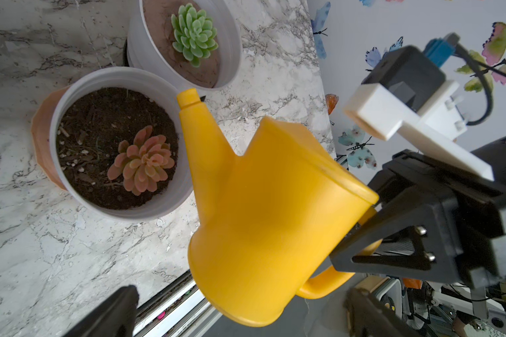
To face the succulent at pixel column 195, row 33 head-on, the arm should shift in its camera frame up.
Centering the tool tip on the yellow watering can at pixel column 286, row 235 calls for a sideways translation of 0.027m right.
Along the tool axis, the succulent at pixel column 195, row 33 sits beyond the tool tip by 0.233m.
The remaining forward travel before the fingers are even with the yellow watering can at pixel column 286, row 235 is 0.042m.
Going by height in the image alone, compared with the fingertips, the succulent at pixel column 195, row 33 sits higher.
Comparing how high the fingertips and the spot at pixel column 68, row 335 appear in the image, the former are higher.
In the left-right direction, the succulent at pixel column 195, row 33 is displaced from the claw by 0.053m left.
